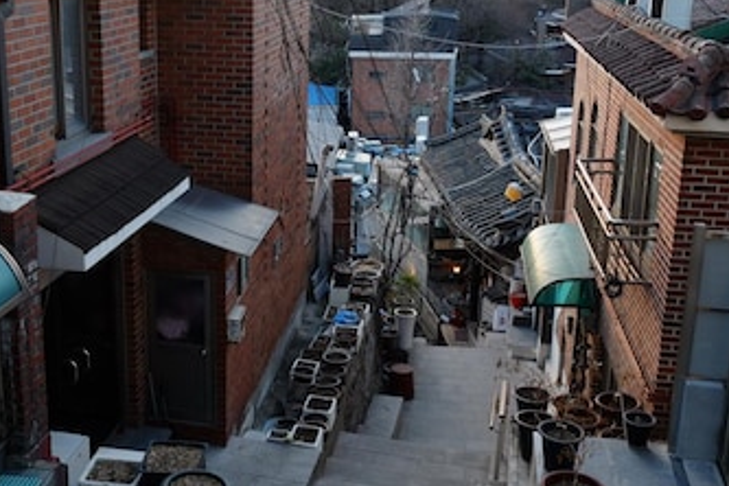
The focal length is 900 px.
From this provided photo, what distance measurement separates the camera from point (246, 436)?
421 inches

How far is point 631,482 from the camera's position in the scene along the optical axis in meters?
9.02

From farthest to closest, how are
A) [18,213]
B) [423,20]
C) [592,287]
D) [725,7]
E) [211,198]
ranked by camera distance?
[423,20], [725,7], [592,287], [211,198], [18,213]

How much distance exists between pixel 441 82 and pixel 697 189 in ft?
103

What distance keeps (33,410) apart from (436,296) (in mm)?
20567

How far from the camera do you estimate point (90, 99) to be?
8.13 metres

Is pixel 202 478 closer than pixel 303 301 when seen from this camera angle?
Yes

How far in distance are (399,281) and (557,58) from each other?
27833 mm

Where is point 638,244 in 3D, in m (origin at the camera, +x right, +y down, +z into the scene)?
(3.15, -0.01, 10.85)

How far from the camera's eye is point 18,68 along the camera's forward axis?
251 inches

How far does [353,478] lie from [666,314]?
161 inches

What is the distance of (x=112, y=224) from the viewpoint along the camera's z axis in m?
6.89

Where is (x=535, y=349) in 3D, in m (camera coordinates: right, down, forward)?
(3.43, 2.13, 19.02)

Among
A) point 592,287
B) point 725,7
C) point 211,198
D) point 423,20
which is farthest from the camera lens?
point 423,20

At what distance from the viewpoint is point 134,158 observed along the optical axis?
8420 mm

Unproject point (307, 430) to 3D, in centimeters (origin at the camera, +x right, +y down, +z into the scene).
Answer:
(-68, 217, 1070)

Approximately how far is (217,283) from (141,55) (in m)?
2.61

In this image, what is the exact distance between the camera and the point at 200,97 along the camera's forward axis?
10004 millimetres

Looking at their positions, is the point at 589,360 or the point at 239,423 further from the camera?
the point at 589,360

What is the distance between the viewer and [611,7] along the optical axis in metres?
16.1

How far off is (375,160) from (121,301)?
75.3 ft

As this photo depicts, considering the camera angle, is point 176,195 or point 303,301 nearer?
point 176,195

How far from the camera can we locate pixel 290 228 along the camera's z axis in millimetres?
13406
